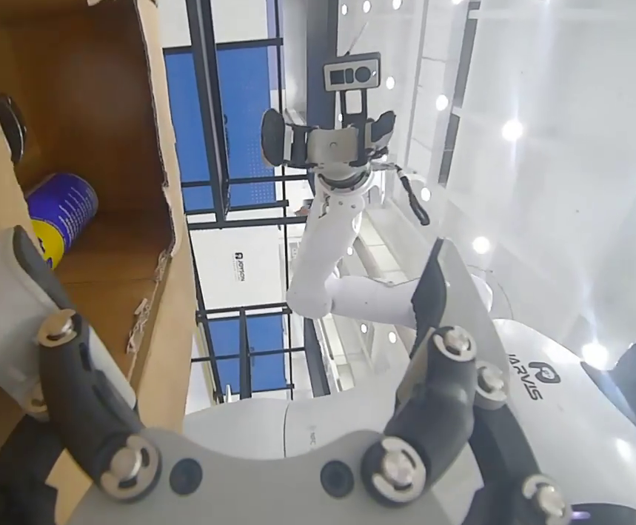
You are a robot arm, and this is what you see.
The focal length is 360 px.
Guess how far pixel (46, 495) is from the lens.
Close to 7.8 centimeters.
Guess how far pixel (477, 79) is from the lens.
Close to 462.9 centimeters.
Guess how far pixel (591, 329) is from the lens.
Close to 448.2 centimeters.
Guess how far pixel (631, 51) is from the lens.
Close to 337.1 centimeters.
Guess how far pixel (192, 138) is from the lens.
Close to 286.9 centimeters.
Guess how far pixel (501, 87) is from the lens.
Close to 442.3 centimeters.
